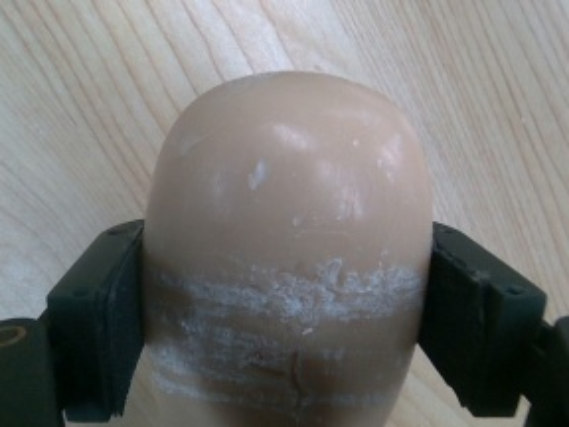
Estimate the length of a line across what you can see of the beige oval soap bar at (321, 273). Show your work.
Real size ≈ 5.0 cm
Endpoints: (145, 270), (425, 276)
Size in the image = √((425 − 145)² + (276 − 270)²) = 280 px
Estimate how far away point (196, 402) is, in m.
0.077
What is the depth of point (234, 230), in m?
0.066
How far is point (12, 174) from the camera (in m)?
0.135
